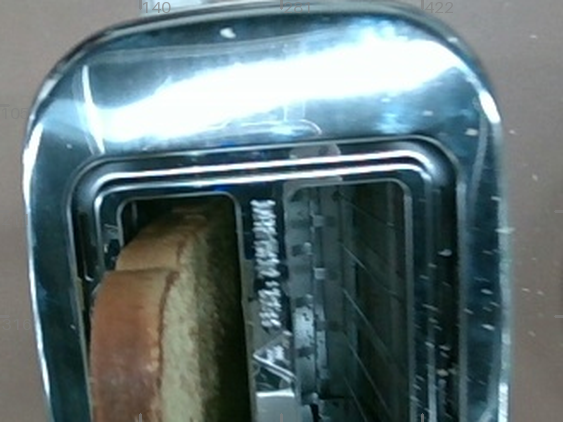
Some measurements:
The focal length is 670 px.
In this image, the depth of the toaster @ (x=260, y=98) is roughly 7.7 inches.
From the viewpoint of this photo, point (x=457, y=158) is 8.1 inches away.
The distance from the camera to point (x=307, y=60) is 7.7 inches.
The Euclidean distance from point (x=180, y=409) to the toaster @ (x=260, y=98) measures 3.7 inches.
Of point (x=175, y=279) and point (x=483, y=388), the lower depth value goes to point (x=175, y=279).
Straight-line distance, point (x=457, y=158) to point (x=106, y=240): 4.3 inches.
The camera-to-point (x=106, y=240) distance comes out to 7.9 inches.
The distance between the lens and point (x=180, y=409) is 7.4 inches.
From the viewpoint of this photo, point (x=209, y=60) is 7.6 inches away.
